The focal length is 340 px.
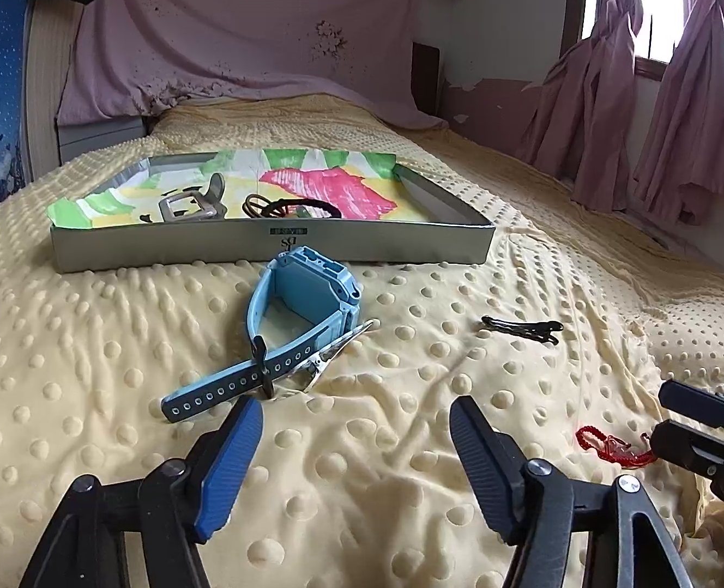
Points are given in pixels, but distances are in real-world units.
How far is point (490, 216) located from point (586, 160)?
0.70m

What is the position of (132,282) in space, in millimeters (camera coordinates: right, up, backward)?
(-142, 10, -173)

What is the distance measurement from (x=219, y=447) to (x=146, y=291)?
134 millimetres

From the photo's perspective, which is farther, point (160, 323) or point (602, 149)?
point (602, 149)

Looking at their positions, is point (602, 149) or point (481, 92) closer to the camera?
point (602, 149)

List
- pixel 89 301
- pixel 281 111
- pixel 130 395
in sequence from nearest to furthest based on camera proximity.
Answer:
pixel 130 395, pixel 89 301, pixel 281 111

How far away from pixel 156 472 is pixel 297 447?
65mm

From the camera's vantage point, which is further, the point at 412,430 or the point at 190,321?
the point at 190,321

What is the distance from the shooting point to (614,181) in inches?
30.09

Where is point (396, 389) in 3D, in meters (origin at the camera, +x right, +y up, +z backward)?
(0.016, -0.044, -0.149)

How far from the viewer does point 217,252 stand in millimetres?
203

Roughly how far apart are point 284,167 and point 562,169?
998 mm

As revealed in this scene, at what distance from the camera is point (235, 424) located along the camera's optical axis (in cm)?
8.8

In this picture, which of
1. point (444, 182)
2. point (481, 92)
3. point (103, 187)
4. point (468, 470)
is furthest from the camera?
point (481, 92)

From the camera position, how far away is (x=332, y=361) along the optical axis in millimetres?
164

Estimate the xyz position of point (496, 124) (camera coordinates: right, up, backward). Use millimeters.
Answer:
(622, 791, -1324)

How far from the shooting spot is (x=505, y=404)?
139 mm

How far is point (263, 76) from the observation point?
1184 millimetres

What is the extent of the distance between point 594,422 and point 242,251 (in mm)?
241

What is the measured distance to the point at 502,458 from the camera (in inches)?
3.02

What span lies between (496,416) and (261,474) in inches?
4.02

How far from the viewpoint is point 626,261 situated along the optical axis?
0.55 meters

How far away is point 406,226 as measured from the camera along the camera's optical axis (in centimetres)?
22.6
